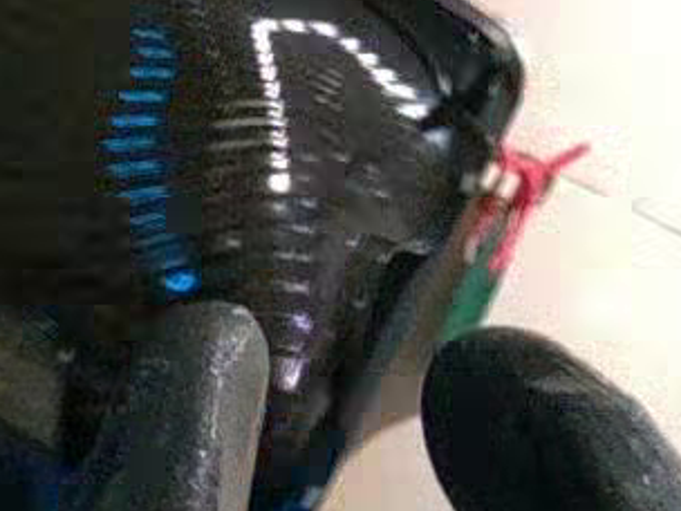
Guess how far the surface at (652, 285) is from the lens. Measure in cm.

roughly 93.1 cm

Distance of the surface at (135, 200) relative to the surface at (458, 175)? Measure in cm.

roughly 19.9 cm

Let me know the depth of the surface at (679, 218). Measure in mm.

roughly 947 mm

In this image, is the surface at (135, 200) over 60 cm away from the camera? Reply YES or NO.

NO

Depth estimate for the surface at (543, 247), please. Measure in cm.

roughly 93.1 cm

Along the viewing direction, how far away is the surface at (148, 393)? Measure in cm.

roughly 7.8 cm

